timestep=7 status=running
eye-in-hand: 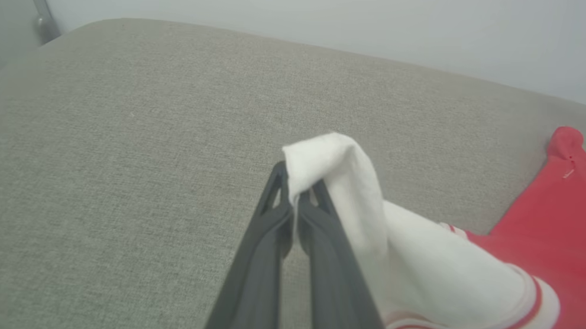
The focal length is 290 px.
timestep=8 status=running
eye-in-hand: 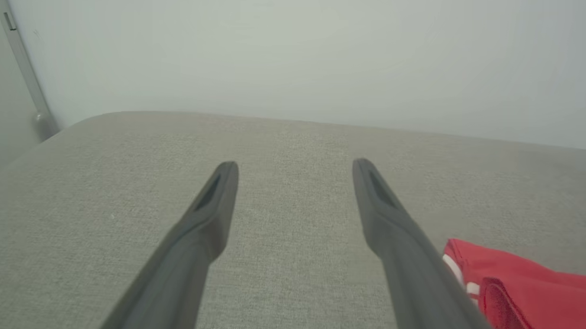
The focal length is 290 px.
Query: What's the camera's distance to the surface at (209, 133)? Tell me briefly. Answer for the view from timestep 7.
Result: Somewhere near 0.265 meters.
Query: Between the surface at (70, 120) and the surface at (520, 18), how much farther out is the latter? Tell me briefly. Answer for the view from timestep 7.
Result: Depth difference is 0.274 meters.
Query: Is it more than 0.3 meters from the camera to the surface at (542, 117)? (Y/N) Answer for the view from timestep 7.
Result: Y
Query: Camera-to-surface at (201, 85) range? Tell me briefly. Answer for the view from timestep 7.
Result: 0.319 meters from the camera.
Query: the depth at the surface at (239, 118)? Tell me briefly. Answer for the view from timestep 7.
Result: Depth: 0.285 meters.
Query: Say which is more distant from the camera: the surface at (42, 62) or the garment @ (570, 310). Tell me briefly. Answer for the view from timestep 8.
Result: The surface at (42, 62).
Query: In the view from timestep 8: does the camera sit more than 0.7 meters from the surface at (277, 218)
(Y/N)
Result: N
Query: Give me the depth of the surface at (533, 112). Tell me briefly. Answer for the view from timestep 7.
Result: Around 0.376 meters.
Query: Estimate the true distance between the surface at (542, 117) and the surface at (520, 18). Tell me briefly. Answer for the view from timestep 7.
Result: Roughly 0.315 meters.
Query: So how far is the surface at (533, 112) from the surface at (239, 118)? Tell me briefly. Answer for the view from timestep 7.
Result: I'd say 0.398 meters.
